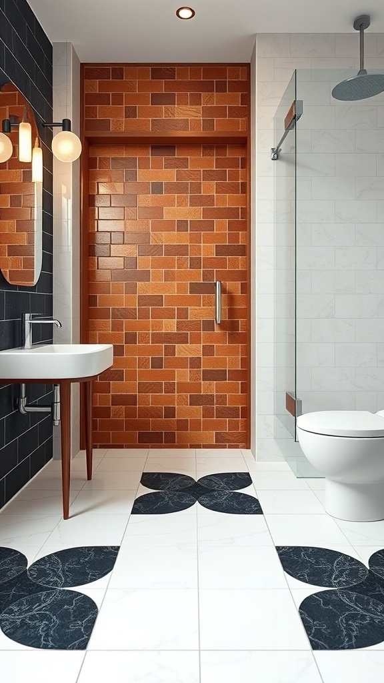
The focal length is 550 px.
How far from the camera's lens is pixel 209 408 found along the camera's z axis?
12.9 ft

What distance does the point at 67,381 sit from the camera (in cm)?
243

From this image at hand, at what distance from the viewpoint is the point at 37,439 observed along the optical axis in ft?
10.6

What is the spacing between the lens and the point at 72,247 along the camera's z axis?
3.57 metres

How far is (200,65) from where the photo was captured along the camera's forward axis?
3.80m

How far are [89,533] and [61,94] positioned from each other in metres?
2.73

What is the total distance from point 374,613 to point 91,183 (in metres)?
3.20

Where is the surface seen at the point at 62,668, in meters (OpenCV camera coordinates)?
(-0.34, 0.86, 1.45)

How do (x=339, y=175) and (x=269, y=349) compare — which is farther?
(x=269, y=349)

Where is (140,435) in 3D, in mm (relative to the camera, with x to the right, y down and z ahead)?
(-368, 672, 3916)

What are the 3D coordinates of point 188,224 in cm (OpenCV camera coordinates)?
(-3, -83, 388)

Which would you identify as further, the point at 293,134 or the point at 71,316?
the point at 71,316

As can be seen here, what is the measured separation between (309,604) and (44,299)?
7.63ft

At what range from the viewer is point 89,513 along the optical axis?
2.60 metres

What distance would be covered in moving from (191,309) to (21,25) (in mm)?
1979

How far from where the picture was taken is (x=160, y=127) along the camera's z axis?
3.78 metres

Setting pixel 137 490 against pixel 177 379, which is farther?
pixel 177 379

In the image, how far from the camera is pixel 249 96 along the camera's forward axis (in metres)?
3.79

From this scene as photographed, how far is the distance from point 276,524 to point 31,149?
231cm

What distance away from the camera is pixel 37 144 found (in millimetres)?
3131

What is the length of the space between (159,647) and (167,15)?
3.19m
